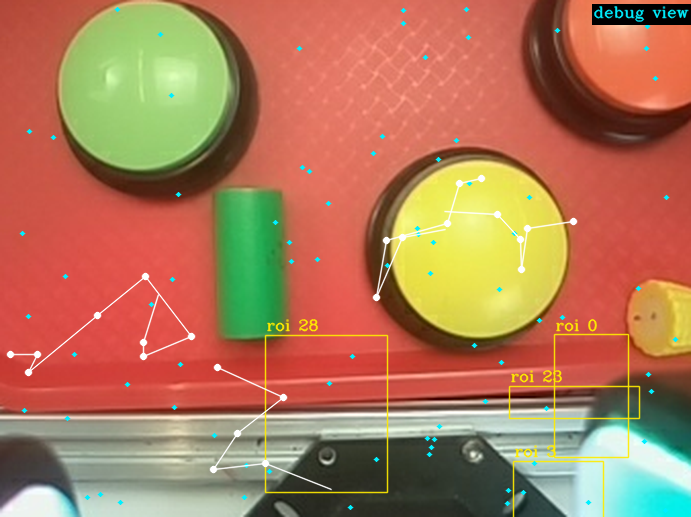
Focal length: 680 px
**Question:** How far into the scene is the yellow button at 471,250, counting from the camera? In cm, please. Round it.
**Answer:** Somewhere near 27 centimeters.

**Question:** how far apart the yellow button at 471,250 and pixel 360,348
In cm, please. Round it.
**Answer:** ~7 centimeters

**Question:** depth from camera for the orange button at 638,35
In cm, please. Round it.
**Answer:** Somewhere near 27 centimeters.

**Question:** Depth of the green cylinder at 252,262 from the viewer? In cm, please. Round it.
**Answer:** It's about 28 centimeters away.

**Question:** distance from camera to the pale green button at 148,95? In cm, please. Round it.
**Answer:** 28 centimeters, roughly.

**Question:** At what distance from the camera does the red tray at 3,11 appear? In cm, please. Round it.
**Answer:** 30 centimeters, roughly.

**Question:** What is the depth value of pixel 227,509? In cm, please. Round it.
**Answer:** 30 centimeters or so.

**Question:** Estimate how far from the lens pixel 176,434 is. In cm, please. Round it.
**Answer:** 30 centimeters or so.

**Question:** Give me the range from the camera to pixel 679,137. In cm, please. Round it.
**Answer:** Maybe 31 centimeters.

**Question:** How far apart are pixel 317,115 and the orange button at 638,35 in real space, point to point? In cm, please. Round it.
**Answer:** Looks like 14 centimeters.

